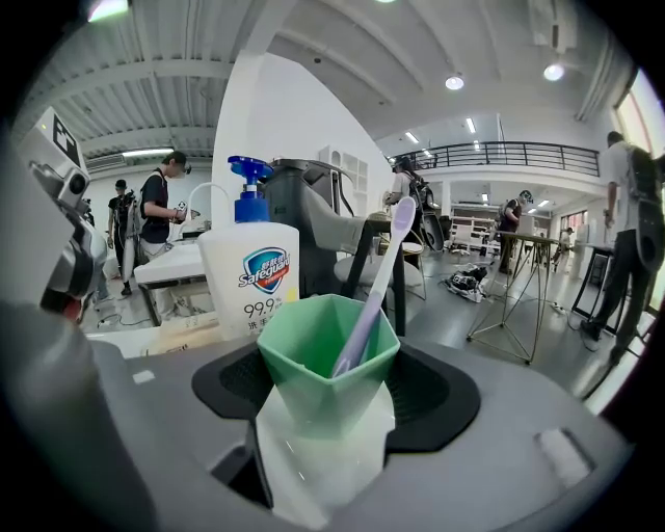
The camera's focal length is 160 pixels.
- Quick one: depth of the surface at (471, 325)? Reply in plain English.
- Looks like 0.855 m.
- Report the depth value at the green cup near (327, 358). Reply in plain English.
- About 0.107 m.
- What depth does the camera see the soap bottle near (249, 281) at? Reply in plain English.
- It's roughly 0.115 m from the lens.
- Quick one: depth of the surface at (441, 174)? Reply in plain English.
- 4.005 m.
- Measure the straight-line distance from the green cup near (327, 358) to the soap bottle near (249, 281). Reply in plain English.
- About 0.085 m apart.
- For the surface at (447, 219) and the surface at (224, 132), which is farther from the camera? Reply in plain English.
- That's the surface at (447, 219).
